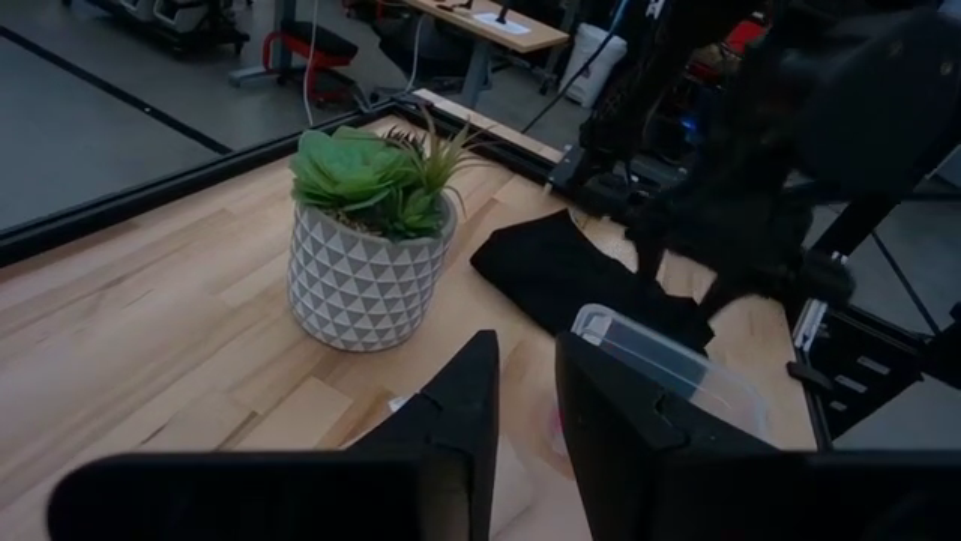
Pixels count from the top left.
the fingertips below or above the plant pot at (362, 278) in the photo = below
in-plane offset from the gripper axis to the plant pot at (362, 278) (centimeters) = left: 10.6, then down: 7.7
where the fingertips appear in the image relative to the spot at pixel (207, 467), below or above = above
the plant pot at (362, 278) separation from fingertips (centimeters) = 29.0
